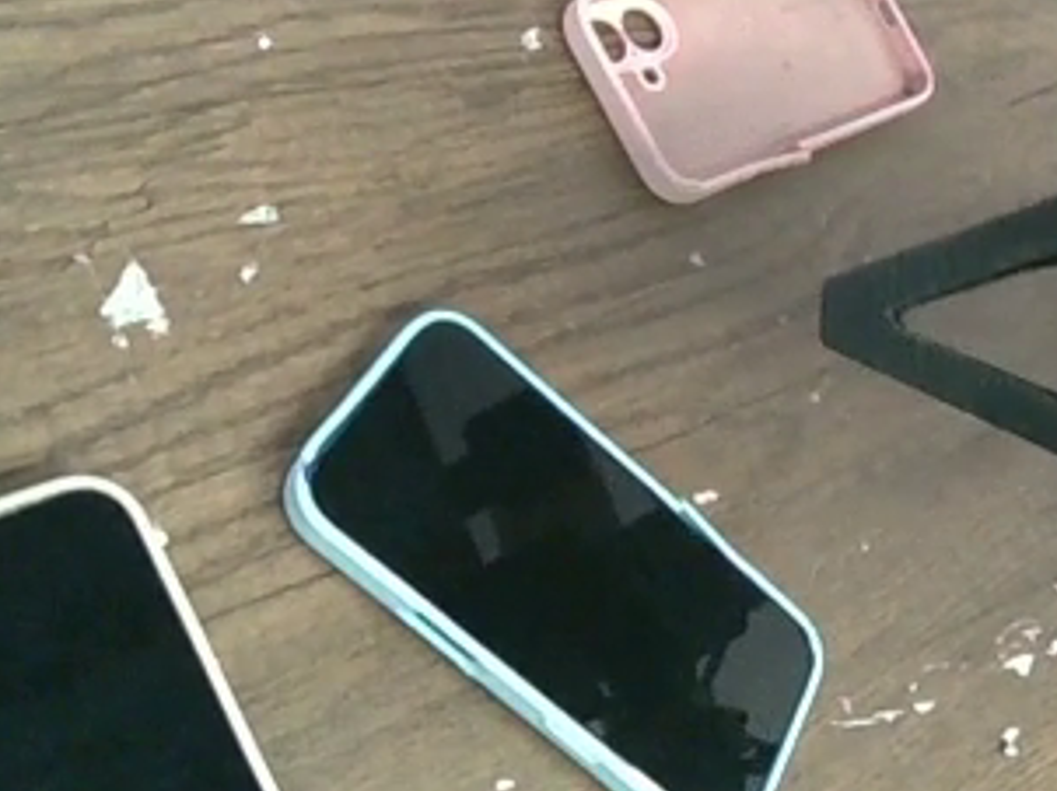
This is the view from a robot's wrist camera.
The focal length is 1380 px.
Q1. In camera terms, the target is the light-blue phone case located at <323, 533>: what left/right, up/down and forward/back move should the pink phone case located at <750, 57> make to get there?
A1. Left: 4.6 in, down: 5.9 in and back: 6.1 in

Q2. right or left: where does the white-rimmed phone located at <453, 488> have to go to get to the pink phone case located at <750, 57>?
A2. Right

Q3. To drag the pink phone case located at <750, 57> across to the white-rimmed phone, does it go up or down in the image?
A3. Down

